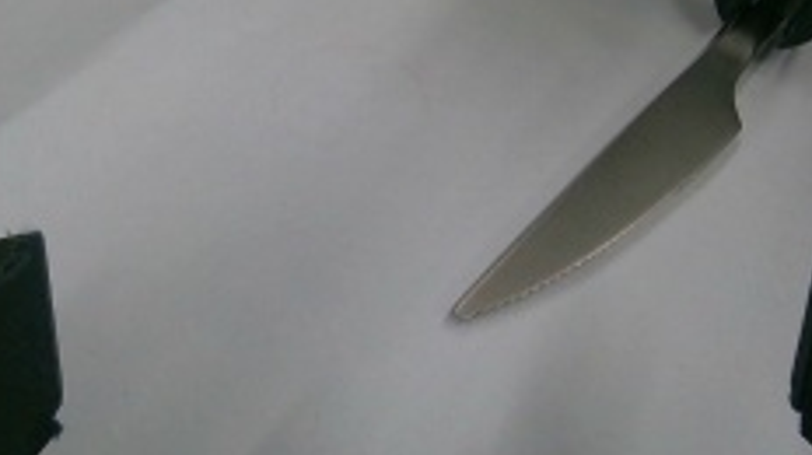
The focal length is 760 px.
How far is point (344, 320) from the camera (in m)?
0.154
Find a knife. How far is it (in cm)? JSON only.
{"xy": [782, 8], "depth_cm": 21.0}
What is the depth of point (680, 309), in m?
0.164
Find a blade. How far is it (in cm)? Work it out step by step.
Pixel: (684, 131)
Endpoints: (591, 163), (644, 214)
Size in the image = sqrt((644 - 591)^2 + (214 - 163)^2) = 74 px
True size ≈ 1.8 cm
Distance = focal length * true size / size in the image = 760 * 1.8 / 74 = 18.5 cm
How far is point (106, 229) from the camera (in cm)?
16.3
